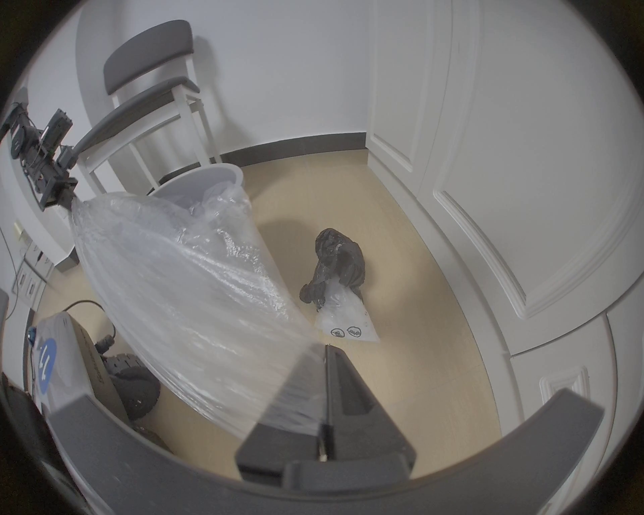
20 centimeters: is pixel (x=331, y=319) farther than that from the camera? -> Yes
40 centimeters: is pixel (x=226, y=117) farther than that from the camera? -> Yes
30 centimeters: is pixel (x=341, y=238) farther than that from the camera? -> No
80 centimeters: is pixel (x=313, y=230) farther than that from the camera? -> No
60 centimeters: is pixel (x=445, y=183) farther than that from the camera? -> No
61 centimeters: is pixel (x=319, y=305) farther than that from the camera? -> No
